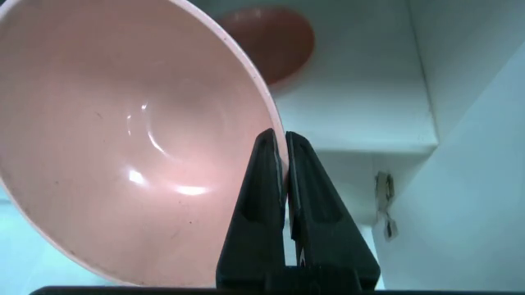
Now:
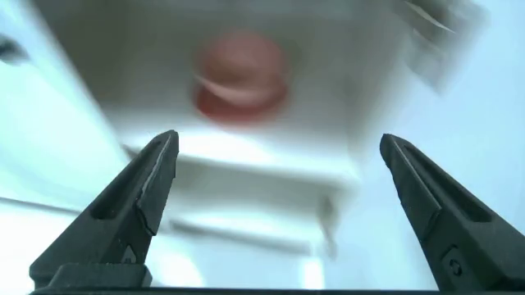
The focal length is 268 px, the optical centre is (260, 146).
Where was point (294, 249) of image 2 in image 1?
hidden
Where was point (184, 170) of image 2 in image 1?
hidden
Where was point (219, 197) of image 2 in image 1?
hidden
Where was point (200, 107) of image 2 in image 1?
hidden
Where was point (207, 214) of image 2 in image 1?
hidden
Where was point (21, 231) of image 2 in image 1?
hidden
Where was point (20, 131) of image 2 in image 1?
out of view
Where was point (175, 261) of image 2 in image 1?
hidden
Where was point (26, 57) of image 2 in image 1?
out of view
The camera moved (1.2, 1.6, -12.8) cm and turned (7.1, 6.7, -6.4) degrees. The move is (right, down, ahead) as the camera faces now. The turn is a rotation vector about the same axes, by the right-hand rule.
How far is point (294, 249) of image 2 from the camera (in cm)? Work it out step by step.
Match in image 1: hidden, so can't triangulate
Depth by eye ≈ 72.7 cm
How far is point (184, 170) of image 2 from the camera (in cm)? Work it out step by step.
Match in image 1: hidden, so can't triangulate
Depth by eye ≈ 74.1 cm
